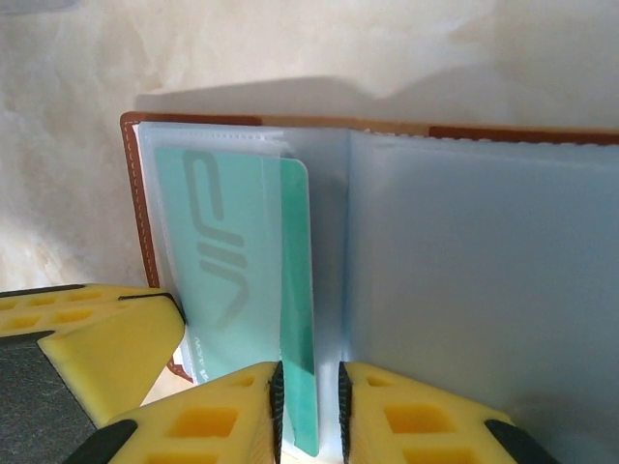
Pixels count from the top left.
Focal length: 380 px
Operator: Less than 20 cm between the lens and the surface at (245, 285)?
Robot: yes
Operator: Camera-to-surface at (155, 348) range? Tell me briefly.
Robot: Looks like 11.7 cm.
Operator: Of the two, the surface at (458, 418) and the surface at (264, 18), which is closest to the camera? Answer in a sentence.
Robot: The surface at (458, 418) is the nearer one.
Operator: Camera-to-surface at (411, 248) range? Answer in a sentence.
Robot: I'd estimate 7.5 cm.
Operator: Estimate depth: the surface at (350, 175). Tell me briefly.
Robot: 8.2 cm or so.
